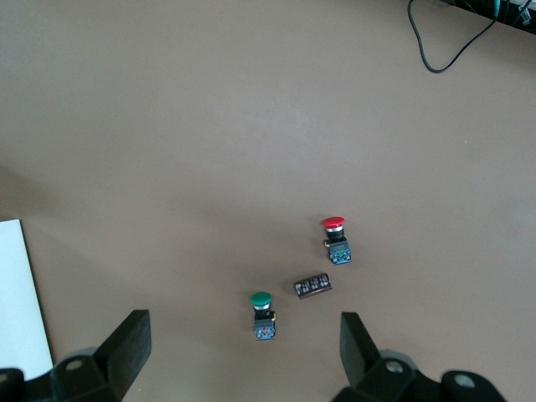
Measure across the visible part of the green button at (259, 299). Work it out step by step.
True size ≈ 3.8 cm
Edges: (250, 299), (271, 299)
Size in pixels = 271 - 250 = 21 px
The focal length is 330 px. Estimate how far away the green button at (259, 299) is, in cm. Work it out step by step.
Distance = focal length × true size / size in pixels = 330 × 3.8 / 21 = 59.7 cm
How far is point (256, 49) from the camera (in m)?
0.552
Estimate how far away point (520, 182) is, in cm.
55.6
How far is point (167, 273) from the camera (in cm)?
60.2
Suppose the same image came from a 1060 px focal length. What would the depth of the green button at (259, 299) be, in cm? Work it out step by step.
Distance = focal length × true size / size in pixels = 1060 × 3.8 / 21 = 191.8 cm
